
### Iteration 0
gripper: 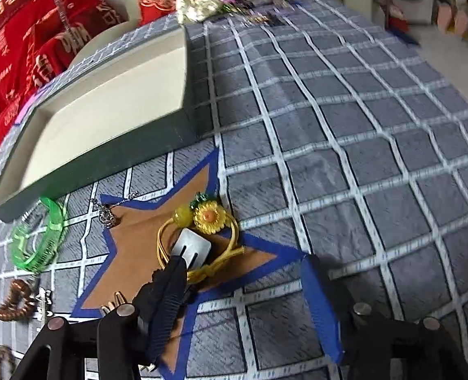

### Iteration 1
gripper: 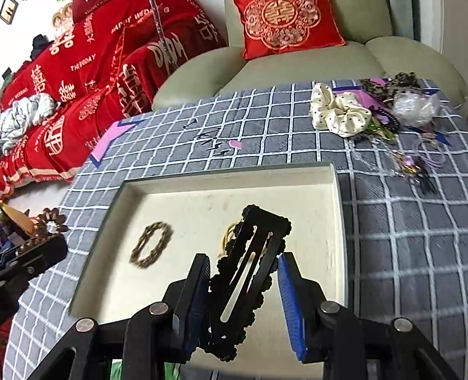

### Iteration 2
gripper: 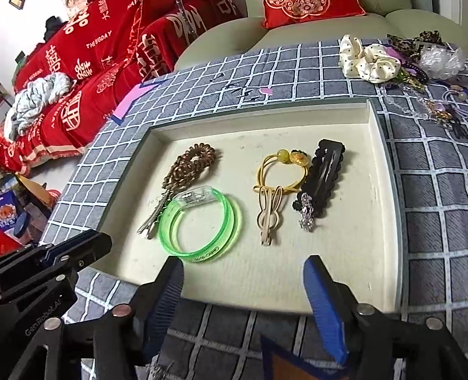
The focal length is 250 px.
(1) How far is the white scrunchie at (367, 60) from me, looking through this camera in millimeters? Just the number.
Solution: 272
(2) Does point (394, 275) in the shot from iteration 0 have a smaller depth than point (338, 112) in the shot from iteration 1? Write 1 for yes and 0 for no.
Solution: 1
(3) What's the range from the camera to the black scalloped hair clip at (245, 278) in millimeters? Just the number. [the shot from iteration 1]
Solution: 117
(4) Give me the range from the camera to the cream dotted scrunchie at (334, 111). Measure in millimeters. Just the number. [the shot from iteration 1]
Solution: 306
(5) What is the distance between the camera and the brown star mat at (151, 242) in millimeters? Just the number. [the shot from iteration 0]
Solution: 155
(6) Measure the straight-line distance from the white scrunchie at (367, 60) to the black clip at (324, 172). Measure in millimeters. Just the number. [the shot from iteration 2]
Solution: 194
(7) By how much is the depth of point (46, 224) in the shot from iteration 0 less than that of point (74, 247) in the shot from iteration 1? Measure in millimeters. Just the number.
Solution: 147
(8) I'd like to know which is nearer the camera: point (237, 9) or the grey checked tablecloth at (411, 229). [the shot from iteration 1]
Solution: grey checked tablecloth at (411, 229)
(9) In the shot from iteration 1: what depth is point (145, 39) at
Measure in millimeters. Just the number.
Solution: 935
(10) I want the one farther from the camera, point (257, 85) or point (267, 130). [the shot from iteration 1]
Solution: point (257, 85)
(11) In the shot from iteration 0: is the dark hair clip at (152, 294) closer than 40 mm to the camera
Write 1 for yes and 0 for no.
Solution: 0
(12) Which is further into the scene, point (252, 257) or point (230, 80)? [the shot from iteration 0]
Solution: point (230, 80)
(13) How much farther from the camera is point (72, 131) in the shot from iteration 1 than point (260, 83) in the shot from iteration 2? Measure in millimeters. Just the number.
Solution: 782
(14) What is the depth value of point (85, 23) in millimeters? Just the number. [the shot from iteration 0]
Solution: 949
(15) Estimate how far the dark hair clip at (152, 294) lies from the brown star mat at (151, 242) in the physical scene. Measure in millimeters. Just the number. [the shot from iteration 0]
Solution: 76
